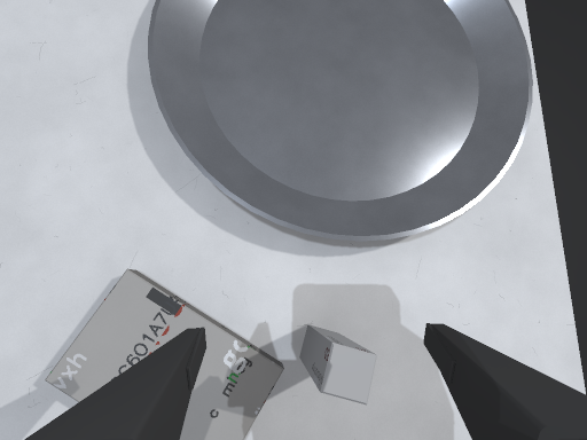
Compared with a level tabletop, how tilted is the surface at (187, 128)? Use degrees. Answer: 33
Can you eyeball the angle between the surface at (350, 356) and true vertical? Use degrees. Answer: 89
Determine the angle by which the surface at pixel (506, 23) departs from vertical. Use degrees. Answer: 57
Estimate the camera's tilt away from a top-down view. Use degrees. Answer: 13
